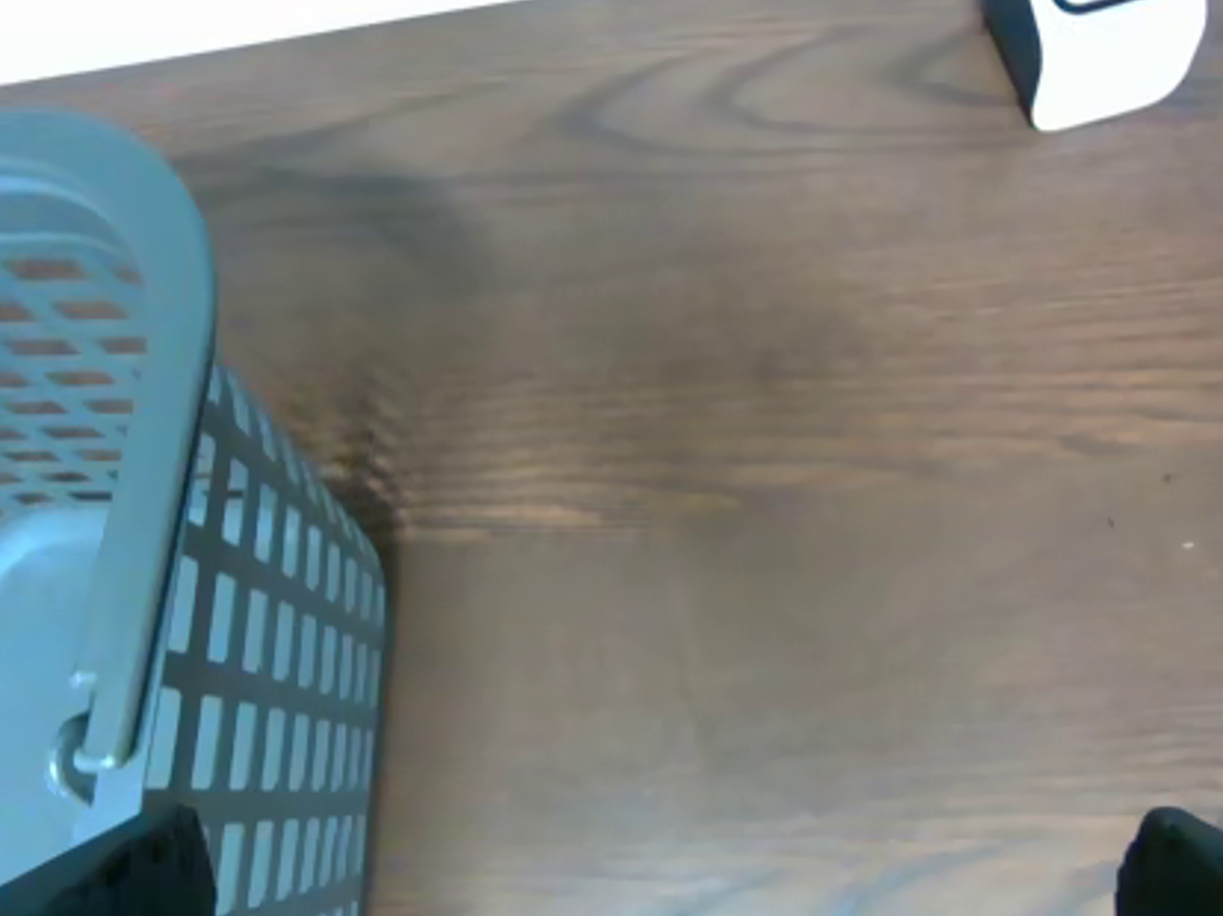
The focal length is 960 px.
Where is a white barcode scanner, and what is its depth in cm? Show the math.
Position in the image: (1100, 45)
Opposite edges: (1005, 59), (1191, 59)
Size in pixels = 1191 − 1005 = 186 px
True size ≈ 9.6 cm
Depth = focal length × true size ÷ size in pixels = 960 × 9.6 ÷ 186 = 49.5 cm
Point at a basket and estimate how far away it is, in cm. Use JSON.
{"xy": [48, 592], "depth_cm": 49.8}
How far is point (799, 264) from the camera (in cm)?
53.7
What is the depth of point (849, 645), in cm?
47.6
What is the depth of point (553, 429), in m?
0.52
